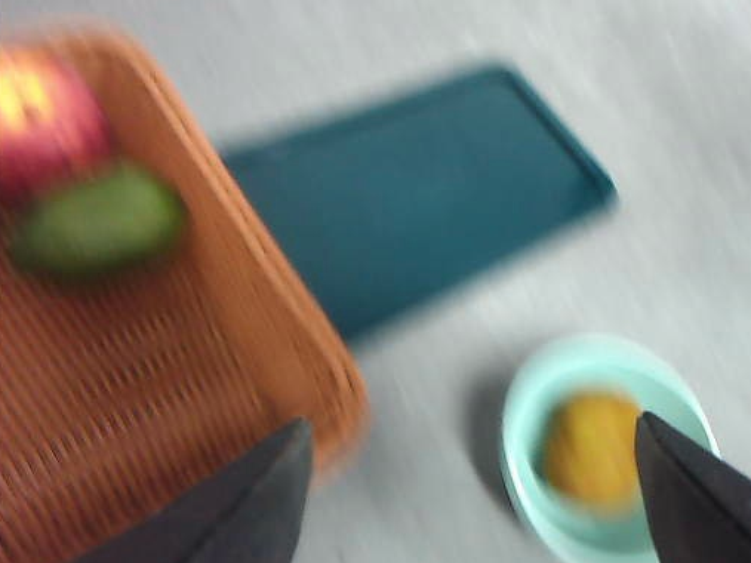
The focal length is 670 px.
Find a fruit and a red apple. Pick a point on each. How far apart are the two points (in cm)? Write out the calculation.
Fruit: at (111, 221), depth ~ 33.0 cm
Red apple: at (52, 132), depth ~ 32.8 cm
Offset in the image plane ~ 5.2 cm
Depth offset = 33.0 - 32.8 = 0.2 cm
Straight-line distance = sqrt(offset in the image plane**2 + depth offset**2) = sqrt(5.2**2 + 0.2**2) = 5.2 cm
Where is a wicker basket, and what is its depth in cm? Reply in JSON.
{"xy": [134, 382], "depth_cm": 34.1}
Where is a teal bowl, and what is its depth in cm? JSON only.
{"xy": [608, 550], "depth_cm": 36.0}
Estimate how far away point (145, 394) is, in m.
0.339
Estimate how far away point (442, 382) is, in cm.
39.9
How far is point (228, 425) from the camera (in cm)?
34.3
